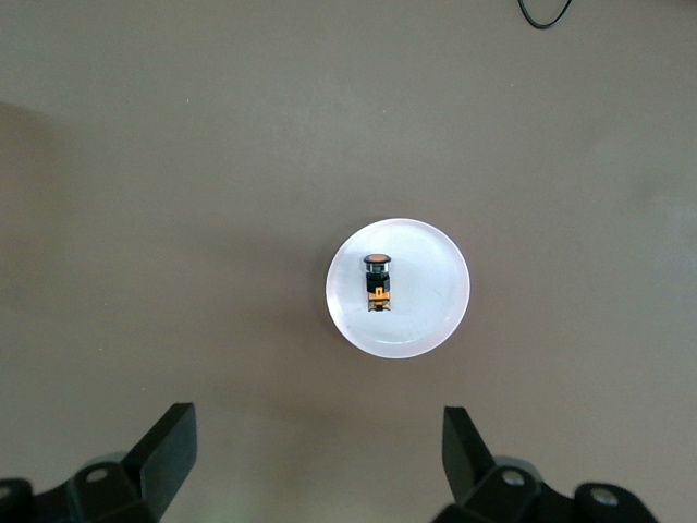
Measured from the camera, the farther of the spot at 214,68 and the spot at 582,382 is the spot at 582,382.
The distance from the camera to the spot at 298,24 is 49.9 cm.
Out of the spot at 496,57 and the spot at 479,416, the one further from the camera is the spot at 479,416.
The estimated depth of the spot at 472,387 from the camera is 58.9 cm.
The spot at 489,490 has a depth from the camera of 10.0 cm.
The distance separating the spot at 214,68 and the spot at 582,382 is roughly 64.3 cm.
